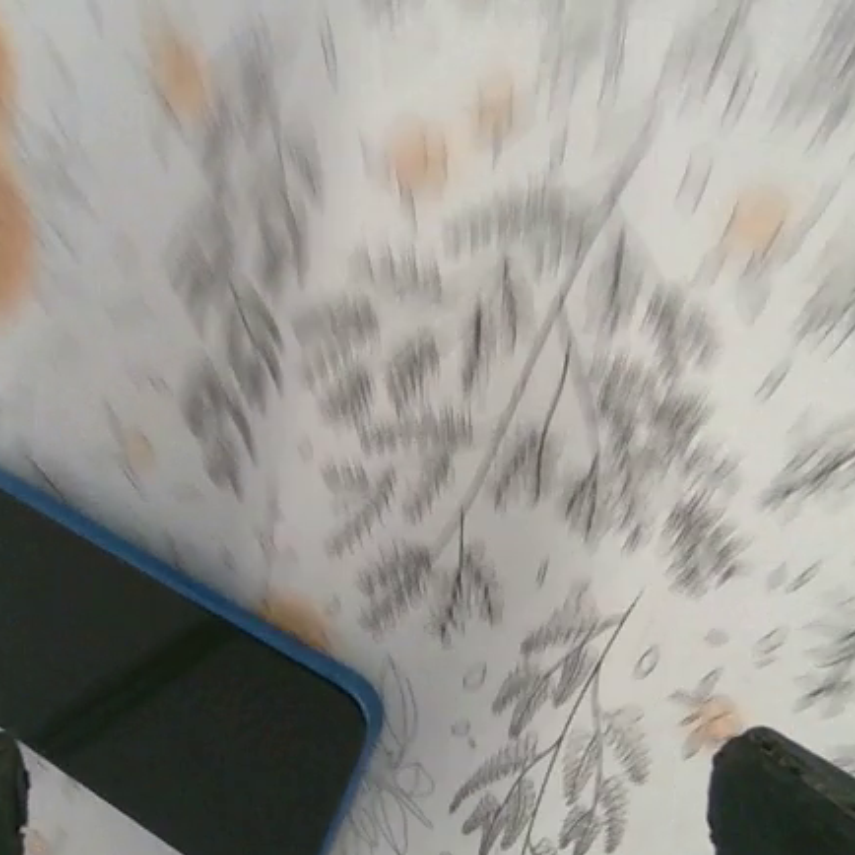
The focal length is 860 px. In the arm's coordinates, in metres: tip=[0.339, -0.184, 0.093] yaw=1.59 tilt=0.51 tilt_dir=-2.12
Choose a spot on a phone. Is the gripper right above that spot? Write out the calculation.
Phone: at (131, 680)
Going straight down, the gripper lands at: (557, 564)
Error right in the image ≈ -0.106 m
Error up in the image ≈ -0.040 m
Image right, in the arm's axes = (cos(yaw), sin(yaw)) = (cos(1.59), sin(1.59)) = (-0.019, 1.000)
Image up, in the arm's axes = (-sin(yaw), cos(yaw)) = (-1.000, -0.019)
Move = error right · image right + error up · image up = -0.106 · (-0.019, 1.000) + (-0.040) · (-1.000, -0.019) = (0.042, -0.105) m
Goal = tip + move = (0.339, -0.184) + (0.042, -0.105) = (0.381, -0.289) m
Length of the move = √(0.042² + (-0.105)²) = 0.113 m
Lined up (within 0.02 m)? 0.113 ≥ 0.02, so no
